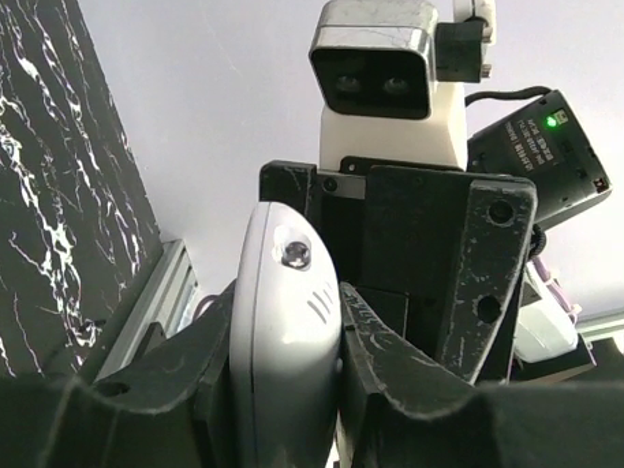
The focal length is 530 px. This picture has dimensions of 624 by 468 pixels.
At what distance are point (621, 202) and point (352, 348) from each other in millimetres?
819

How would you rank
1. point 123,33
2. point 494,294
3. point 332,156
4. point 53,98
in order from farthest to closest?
point 123,33
point 53,98
point 332,156
point 494,294

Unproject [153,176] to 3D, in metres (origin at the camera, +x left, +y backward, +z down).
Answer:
(0.221, -0.734, -0.080)

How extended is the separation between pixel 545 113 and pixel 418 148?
8.6cm

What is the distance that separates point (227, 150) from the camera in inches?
28.80

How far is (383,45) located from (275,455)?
5.26 inches

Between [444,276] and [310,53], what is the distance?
0.315ft

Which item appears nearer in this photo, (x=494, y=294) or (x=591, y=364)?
(x=494, y=294)

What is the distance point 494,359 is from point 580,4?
0.641 m

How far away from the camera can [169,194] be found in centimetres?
74.9

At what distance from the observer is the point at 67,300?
431 mm

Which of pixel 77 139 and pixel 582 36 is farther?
pixel 582 36

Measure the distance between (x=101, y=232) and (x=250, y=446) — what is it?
1.572 feet

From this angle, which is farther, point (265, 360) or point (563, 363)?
point (563, 363)

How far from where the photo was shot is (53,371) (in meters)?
0.389

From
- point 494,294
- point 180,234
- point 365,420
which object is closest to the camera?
point 365,420

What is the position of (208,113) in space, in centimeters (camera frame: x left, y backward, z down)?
(14.0, -70.9, -16.2)

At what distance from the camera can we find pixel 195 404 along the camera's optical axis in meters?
0.068

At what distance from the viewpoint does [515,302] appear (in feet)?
0.641

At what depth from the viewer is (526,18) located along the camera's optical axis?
26.70 inches

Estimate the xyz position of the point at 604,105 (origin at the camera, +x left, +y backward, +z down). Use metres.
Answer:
(-0.396, -0.725, -0.175)

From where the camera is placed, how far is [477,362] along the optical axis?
177 millimetres

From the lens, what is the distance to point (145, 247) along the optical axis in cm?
63.9
